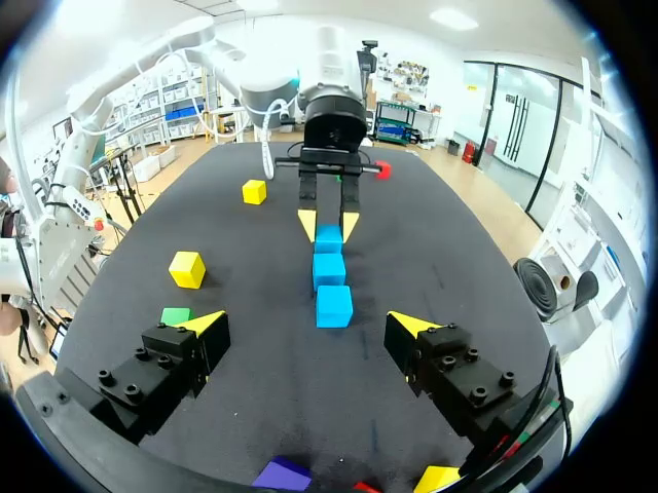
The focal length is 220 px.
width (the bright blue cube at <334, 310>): 3.0 centimeters
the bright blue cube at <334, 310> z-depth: 18.0 centimeters
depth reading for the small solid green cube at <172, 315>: 15.5 centimeters
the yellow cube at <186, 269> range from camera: 19.9 centimeters
